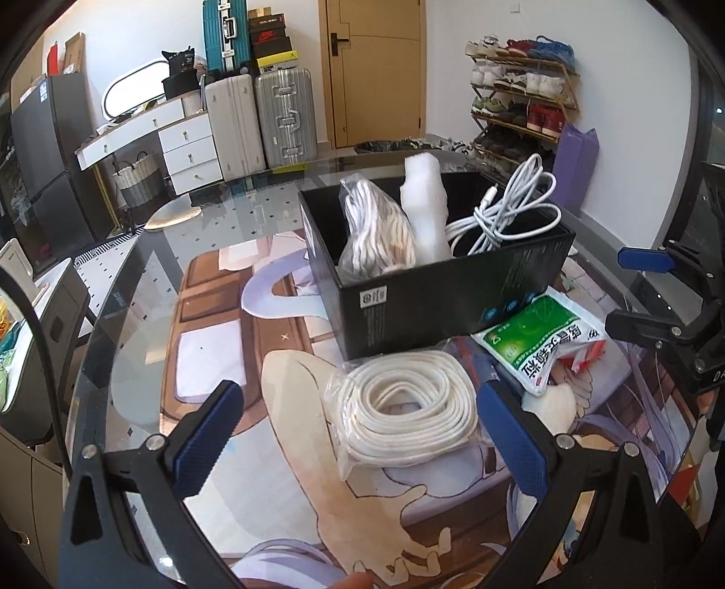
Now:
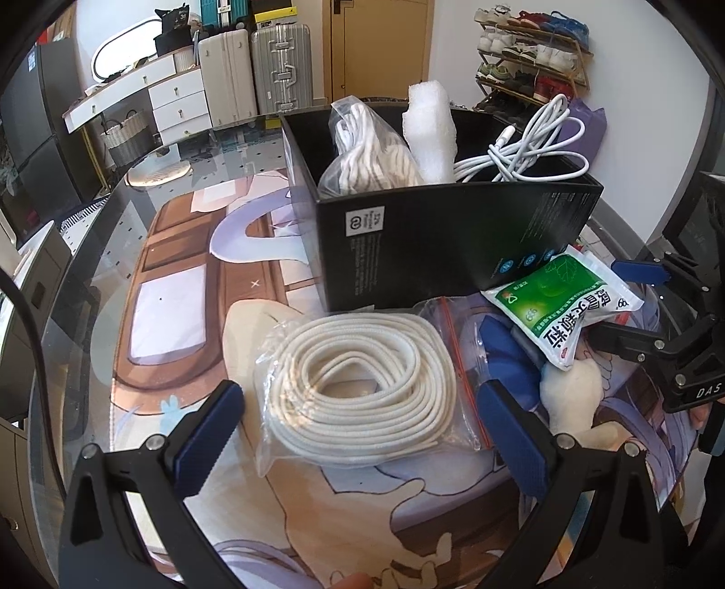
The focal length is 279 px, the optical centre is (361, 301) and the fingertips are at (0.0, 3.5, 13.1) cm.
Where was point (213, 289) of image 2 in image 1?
[249, 341]
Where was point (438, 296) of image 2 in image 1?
[434, 343]
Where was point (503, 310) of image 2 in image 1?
[488, 349]
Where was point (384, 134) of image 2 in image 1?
[386, 206]
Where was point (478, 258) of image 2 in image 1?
[467, 310]
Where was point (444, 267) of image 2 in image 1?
[437, 321]
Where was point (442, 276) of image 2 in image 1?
[438, 326]
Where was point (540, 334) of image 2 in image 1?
[519, 367]
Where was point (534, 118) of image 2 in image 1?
[512, 179]
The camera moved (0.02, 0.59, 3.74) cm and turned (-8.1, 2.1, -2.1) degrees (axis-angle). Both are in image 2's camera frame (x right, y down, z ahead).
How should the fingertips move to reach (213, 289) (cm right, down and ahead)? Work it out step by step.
Same point in image 1: (249, 341)
Lens distortion: too large to triangulate
Depth by eye ≈ 15.0 cm
Right of the camera ≈ -8.8 cm
Down from the camera ≈ -0.7 cm
From the fingertips = (right, down, depth) - fingertips = (-8.8, -0.7, 15.0) - (0.0, 3.5, 13.1) = (-8.8, -4.2, 1.9) cm
Between the fingers? no
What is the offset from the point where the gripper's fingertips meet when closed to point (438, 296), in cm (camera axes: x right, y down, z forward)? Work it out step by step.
Same point in image 1: (434, 343)
Lens distortion: small
Corrected for the turn = (434, 343) rotated by (8.1, -2.1, 2.1) degrees = (422, 305)
Shift in x = 422 - 438 = -16 px
Pixels from centre = 422 - 361 = 61 px
Depth = (focal length * move right - pixels from centre * move ahead) / shift = (279 * 0.02 - 61 * 3.74) / (-16) = (5.58 - 228.14) / (-16) = -222.56 / (-16) = 13.9 cm
Right of the camera = (x - centre x) * depth / focal length = (438 - 361) * 13.9 / 279 = 3.8 cm
Down from the camera = (y - centre y) * depth / focal length = (296 - 301) * 13.9 / 279 = -0.2 cm
From the fingertips = (right, down, depth) - fingertips = (3.8, -0.2, 13.9) - (0.0, 3.5, 13.1) = (3.8, -3.7, 0.8) cm
Between the fingers? no
